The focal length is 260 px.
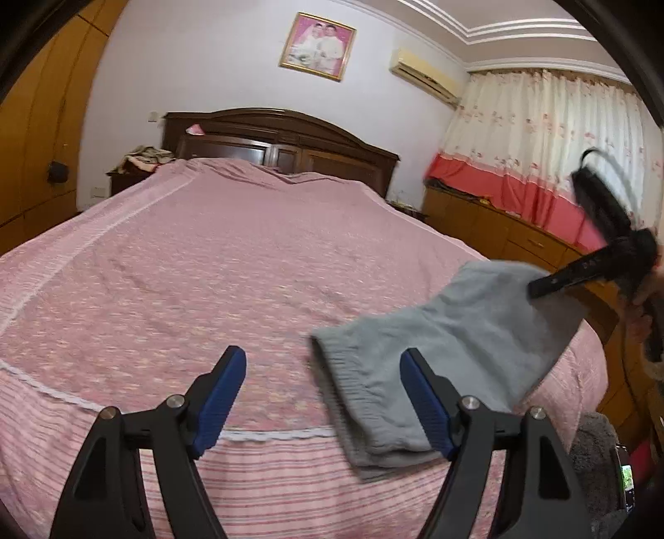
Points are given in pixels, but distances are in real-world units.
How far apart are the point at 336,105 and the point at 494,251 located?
1.990 m

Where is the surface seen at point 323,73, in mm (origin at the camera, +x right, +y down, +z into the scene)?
(22, -2030, 1864)

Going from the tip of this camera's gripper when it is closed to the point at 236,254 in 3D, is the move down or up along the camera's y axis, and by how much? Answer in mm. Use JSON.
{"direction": "up", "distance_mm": 89}

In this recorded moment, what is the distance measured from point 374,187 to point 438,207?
0.740m

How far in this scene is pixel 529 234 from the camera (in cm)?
147.1

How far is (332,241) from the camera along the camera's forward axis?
663mm

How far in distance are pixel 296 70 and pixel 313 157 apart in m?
0.944

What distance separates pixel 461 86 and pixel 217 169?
2998 millimetres

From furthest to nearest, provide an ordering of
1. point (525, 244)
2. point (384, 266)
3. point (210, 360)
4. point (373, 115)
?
point (373, 115), point (525, 244), point (384, 266), point (210, 360)

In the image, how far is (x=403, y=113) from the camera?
223.7cm

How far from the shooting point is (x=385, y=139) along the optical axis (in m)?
2.334

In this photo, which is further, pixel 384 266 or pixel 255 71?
pixel 255 71

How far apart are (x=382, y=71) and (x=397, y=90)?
27.5 cm

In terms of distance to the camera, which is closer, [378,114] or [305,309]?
[305,309]

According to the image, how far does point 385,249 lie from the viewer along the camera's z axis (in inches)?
27.90

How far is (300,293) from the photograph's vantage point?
0.397 metres

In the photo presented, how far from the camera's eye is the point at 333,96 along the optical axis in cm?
201.2

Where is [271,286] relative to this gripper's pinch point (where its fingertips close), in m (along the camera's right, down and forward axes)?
(-0.080, -0.028, 0.271)

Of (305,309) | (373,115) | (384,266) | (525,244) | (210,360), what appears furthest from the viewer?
(373,115)

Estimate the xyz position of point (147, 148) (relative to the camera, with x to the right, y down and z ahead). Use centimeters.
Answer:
(-140.8, -108.3, 148.6)

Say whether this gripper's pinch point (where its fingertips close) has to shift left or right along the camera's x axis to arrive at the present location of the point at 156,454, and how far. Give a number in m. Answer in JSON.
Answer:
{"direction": "left", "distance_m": 0.044}

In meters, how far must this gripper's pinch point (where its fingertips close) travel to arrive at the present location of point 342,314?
0.234

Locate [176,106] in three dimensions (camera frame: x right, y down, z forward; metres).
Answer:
(-1.343, -1.635, 1.658)

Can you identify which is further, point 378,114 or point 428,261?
point 378,114

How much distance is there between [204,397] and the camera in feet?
0.241

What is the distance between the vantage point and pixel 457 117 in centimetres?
229.6

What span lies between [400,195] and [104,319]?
2889mm
